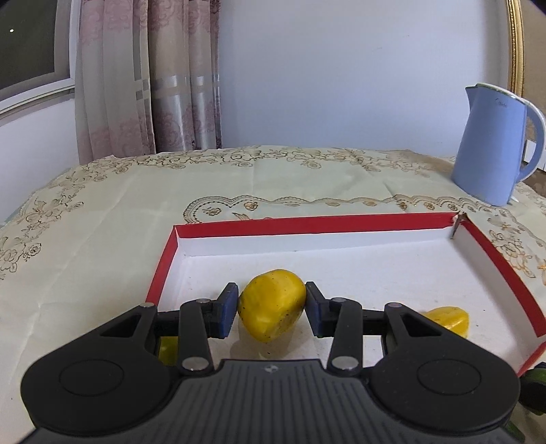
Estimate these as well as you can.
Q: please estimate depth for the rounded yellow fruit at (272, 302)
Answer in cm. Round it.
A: Approximately 13 cm.
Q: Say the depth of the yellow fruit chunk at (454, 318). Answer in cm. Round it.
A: Roughly 14 cm.
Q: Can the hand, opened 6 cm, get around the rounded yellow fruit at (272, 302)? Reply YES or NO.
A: YES
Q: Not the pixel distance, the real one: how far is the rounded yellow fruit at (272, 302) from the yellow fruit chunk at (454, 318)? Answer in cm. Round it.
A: I get 13 cm.
